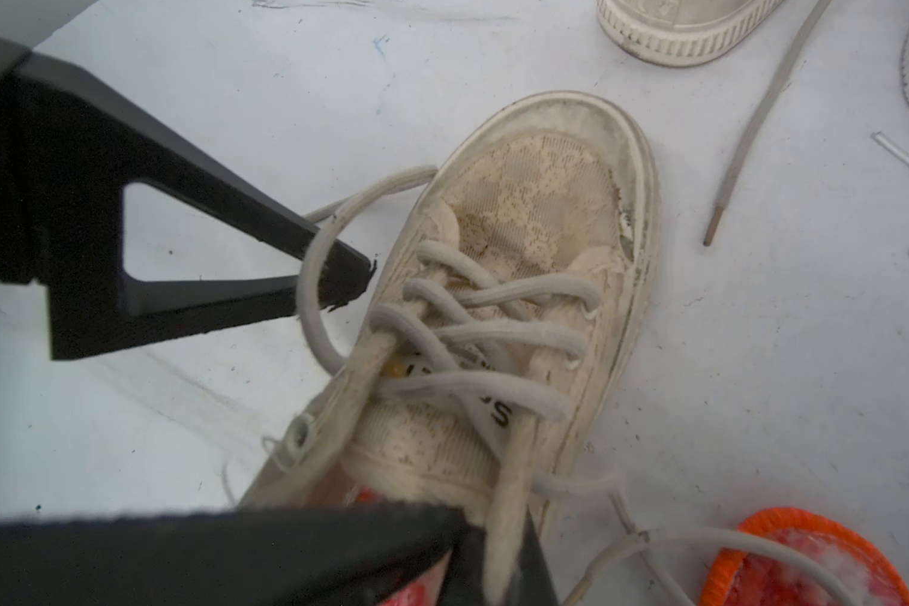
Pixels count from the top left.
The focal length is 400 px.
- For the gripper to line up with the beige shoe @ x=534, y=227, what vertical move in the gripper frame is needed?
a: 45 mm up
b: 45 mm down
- a
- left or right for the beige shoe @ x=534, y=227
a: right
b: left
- a
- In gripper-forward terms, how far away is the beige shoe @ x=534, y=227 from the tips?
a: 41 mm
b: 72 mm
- b
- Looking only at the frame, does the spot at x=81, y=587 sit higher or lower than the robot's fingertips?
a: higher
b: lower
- b
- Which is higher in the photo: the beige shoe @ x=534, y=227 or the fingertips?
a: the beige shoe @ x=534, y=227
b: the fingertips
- a
